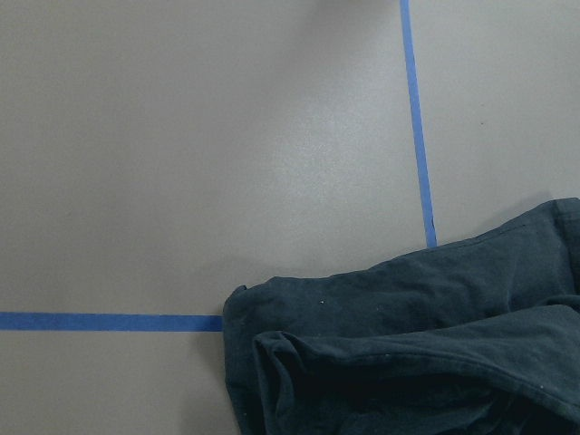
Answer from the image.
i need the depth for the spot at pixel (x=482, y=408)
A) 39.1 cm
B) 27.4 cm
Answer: B) 27.4 cm
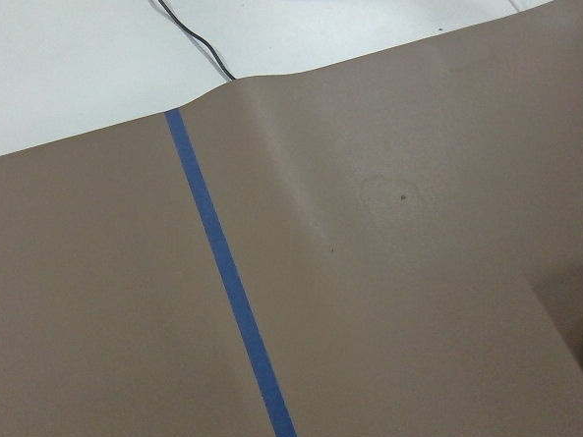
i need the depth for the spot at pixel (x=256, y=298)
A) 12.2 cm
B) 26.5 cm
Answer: B) 26.5 cm
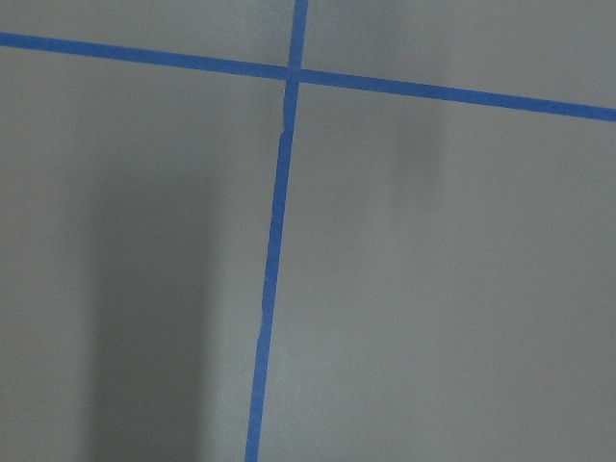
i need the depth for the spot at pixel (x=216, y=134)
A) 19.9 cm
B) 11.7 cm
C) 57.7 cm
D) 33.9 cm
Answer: D) 33.9 cm
